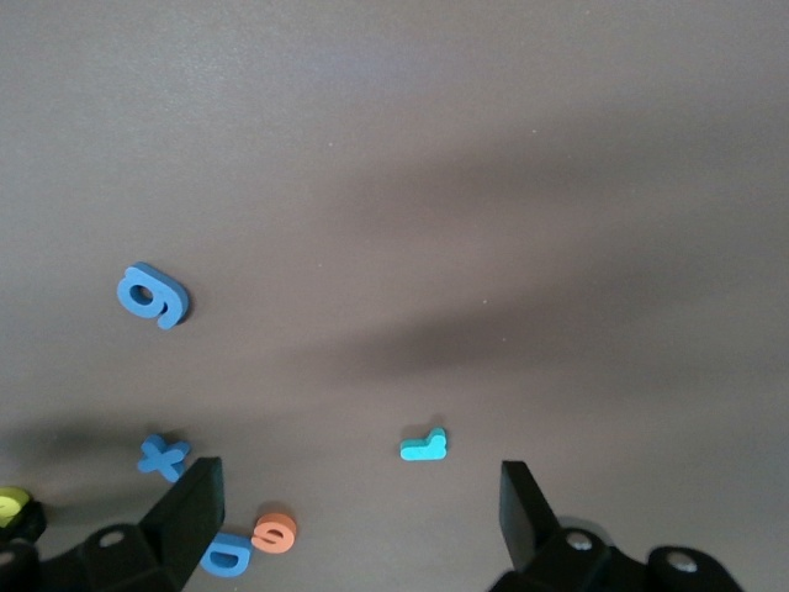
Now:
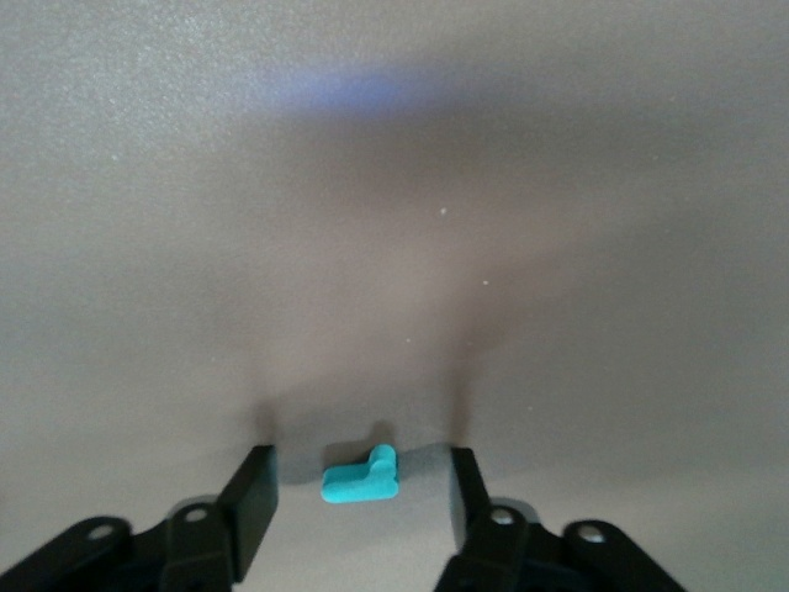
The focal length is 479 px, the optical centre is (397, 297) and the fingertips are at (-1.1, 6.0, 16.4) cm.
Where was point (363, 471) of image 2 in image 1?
[425, 442]
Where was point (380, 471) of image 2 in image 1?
[436, 442]
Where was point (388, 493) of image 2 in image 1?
[440, 456]
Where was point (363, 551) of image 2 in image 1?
[419, 493]
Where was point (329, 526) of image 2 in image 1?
[402, 474]
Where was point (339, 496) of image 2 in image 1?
[410, 455]
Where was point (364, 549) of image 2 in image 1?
[420, 491]
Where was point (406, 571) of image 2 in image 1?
[444, 508]
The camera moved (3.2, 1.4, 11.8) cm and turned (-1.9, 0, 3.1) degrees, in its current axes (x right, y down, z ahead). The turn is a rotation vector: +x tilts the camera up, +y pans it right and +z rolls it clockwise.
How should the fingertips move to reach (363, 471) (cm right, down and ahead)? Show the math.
Same point in image 1: (425, 442)
Lens distortion: small
Without the rotation = (425, 442) rotated by (1.9, 0, -3.1) degrees = (432, 423)
Disparity in x = 432 - 363 = 69 px
Pixels from centre = 432 - 397 = 35 px
Depth = (focal length * move right - pixels from centre * move ahead) / disparity = (479 * 3.2 - 35 * 11.8) / 69 = (1532.8 - 413) / 69 = 1119.8 / 69 = 16.2 cm
Right of the camera = (x - centre x) * depth / focal length = (363 - 397) * 16.2 / 479 = -1.1 cm
Down from the camera = (y - centre y) * depth / focal length = (471 - 297) * 16.2 / 479 = 5.9 cm
Offset = (right, down, depth) - fingertips = (-1.1, 5.9, 16.2) - (-1.1, 6.0, 16.4) = (0.0, -0.1, -0.2) cm
If I closed now, would that point be between the fingertips? yes
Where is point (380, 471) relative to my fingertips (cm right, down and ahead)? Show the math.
Same point in image 1: (436, 442)
Lens distortion: small
Without the rotation = (436, 442) rotated by (1.9, 0, -3.1) degrees = (443, 423)
Disparity in x = 443 - 380 = 63 px
Pixels from centre = 443 - 397 = 46 px
Depth = (focal length * move right - pixels from centre * move ahead) / disparity = (479 * 3.2 - 46 * 11.8) / 63 = (1532.8 - 542.8) / 63 = 990 / 63 = 15.7 cm
Right of the camera = (x - centre x) * depth / focal length = (380 - 397) * 15.7 / 479 = -0.6 cm
Down from the camera = (y - centre y) * depth / focal length = (471 - 297) * 15.7 / 479 = 5.7 cm
Offset = (right, down, depth) - fingertips = (-0.6, 5.7, 15.7) - (-1.1, 6.0, 16.4) = (0.5, -0.3, -0.7) cm
If I closed now, would that point be between the fingertips? yes
